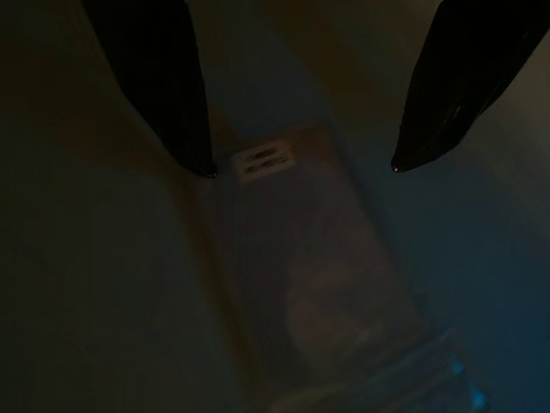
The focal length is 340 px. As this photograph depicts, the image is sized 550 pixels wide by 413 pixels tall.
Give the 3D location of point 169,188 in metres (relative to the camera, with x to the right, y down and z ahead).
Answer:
(-0.031, -0.007, 0.101)

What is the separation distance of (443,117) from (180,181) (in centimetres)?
7.2

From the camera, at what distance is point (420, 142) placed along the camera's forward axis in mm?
91

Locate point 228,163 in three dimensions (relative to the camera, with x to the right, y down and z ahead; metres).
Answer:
(-0.015, -0.015, 0.106)

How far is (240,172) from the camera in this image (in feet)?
0.35

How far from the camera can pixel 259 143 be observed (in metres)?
0.11

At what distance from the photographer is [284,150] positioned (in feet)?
0.37

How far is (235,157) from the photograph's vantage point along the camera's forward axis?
10.7cm

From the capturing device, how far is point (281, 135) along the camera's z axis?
0.369 feet

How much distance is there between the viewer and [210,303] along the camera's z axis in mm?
92

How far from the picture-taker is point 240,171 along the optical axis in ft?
0.35

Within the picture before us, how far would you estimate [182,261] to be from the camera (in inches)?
3.72

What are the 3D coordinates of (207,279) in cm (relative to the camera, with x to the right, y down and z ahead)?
(-1.9, 1.8, 9.4)
